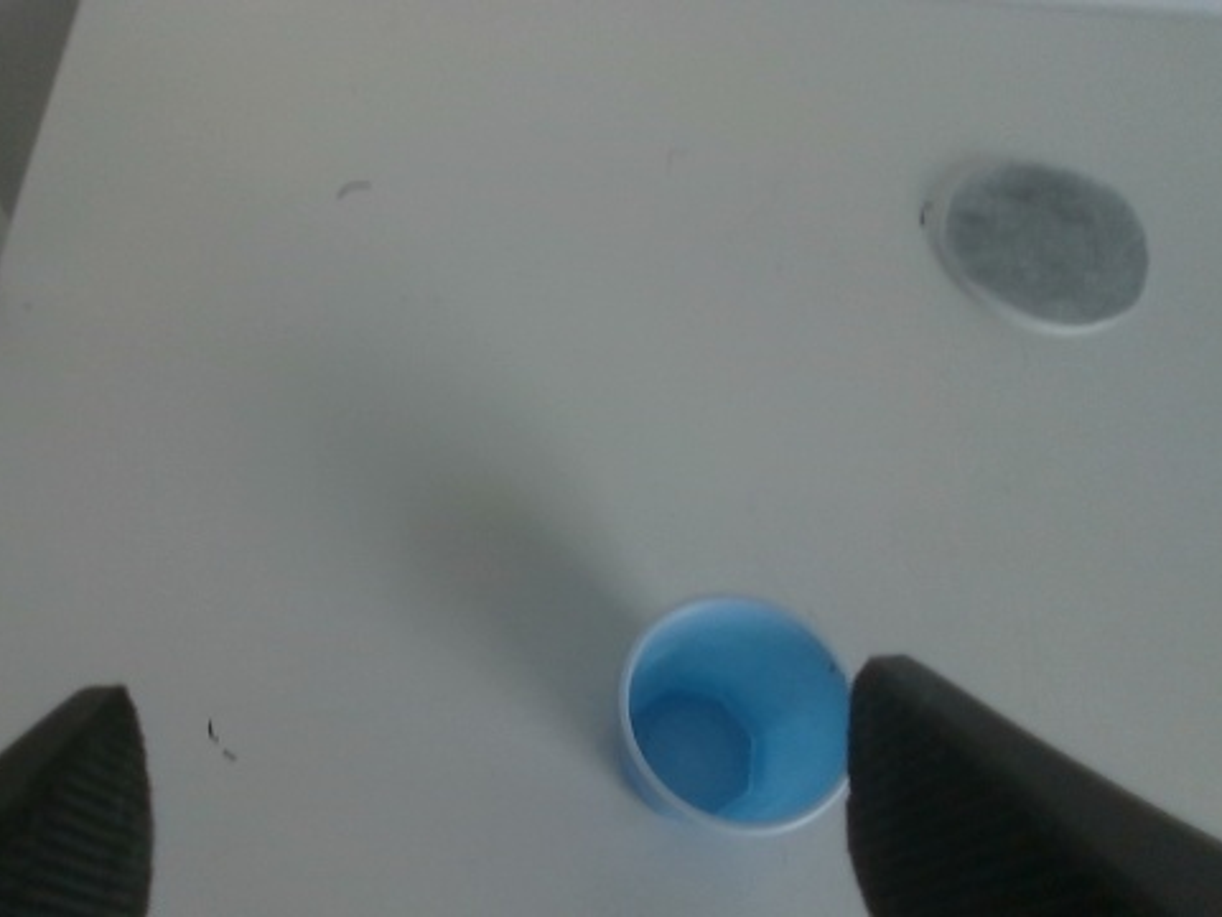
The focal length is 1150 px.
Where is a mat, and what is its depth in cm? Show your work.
Position in the image: (1042, 248)
Edge pixels: (935, 245), (1146, 245)
Apparent span = 1146 - 935 = 211 px
Actual span: about 9.1 cm
Distance from the camera = focal length * actual span / apparent span = 1150 * 9.1 / 211 = 49.6 cm
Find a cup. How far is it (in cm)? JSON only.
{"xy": [734, 714], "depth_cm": 40.5}
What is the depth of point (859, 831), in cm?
11.6
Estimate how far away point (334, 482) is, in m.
0.45
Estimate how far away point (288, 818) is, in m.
0.40
